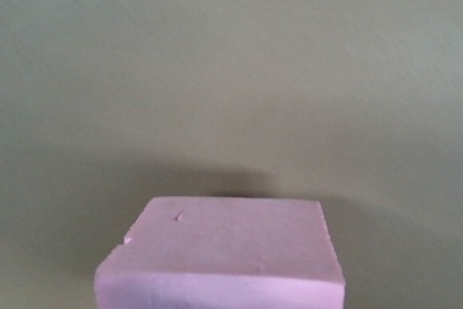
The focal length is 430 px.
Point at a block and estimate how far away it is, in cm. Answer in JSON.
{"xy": [220, 292], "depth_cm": 10.5}
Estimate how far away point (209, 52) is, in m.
0.177
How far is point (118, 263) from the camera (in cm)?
10.8
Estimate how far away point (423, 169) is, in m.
0.188
